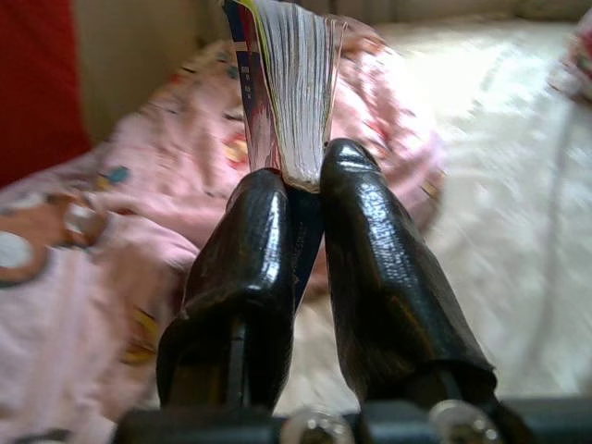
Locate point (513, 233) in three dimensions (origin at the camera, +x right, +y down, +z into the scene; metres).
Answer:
(0.273, 0.016, 0.453)

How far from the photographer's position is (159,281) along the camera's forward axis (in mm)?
366

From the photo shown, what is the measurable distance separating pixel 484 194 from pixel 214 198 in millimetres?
383

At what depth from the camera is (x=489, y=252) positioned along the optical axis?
1.436 ft

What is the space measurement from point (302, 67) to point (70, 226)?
1.533 feet

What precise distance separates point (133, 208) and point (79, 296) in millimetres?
134

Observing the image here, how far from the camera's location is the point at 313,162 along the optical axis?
87mm

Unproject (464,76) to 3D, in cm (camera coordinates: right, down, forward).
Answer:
(37.8, -31.9, 80.7)

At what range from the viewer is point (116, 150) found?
711mm

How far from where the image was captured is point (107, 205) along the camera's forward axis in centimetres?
50.9

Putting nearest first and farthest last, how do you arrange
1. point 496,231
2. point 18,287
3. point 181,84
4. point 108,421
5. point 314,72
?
point 314,72, point 108,421, point 18,287, point 496,231, point 181,84

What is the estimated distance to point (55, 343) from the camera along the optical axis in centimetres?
38.5

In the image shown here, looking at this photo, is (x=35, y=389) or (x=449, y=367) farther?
(x=35, y=389)

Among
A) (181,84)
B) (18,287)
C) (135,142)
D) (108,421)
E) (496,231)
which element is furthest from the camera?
(181,84)

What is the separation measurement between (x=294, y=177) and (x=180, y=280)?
12.58 inches

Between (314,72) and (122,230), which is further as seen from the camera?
(122,230)

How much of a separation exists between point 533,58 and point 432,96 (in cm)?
28.1

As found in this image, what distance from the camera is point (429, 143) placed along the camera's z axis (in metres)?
0.55

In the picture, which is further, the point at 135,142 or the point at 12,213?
the point at 135,142

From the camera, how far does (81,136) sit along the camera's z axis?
80.1 cm

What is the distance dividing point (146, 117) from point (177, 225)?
0.46 m

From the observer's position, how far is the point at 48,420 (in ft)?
1.12

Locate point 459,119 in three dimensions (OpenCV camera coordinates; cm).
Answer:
(30.5, -18.6, 67.6)
